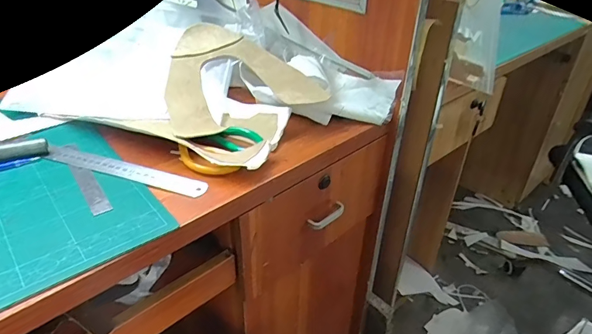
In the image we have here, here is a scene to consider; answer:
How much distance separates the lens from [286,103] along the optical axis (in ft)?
1.91

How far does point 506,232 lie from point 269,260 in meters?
1.20

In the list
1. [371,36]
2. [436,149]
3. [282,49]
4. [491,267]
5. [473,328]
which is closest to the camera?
[371,36]

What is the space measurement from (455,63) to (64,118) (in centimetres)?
64.1

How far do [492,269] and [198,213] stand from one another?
1.18 m

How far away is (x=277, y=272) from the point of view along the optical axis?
1.972 feet

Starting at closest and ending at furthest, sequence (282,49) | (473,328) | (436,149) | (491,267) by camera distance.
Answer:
(282,49) → (436,149) → (473,328) → (491,267)

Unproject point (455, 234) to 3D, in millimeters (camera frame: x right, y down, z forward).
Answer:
(569, 240, 1450)

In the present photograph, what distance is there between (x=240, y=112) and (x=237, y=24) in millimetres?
201

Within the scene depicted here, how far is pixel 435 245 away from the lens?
52.83 inches

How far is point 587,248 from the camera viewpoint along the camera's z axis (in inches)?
55.98

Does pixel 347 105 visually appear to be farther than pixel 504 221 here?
No

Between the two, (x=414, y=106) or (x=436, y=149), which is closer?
(x=414, y=106)

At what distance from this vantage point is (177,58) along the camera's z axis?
2.112 ft

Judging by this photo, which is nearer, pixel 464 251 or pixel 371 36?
pixel 371 36

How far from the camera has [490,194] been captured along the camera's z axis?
6.254 ft

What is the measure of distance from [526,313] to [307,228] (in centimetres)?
111.1

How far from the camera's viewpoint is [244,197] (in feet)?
1.59

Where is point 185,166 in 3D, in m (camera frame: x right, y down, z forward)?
(-0.138, 0.000, 0.511)

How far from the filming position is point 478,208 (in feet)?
5.13

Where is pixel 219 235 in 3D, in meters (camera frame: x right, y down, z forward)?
(-0.102, 0.091, 0.546)

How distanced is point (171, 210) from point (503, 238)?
52.85 inches

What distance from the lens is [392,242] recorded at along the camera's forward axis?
91.2 cm
